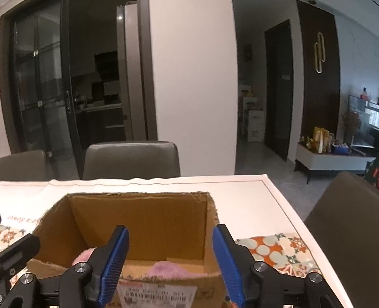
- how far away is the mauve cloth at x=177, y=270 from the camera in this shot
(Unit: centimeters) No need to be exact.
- 25 centimeters
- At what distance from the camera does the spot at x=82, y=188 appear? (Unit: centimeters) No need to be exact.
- 59 centimeters
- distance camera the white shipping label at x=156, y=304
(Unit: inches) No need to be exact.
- 6 inches
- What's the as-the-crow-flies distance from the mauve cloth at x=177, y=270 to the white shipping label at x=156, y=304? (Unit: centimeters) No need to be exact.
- 10 centimeters
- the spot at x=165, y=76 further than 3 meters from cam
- no
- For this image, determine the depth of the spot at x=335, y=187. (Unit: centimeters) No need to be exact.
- 41 centimeters
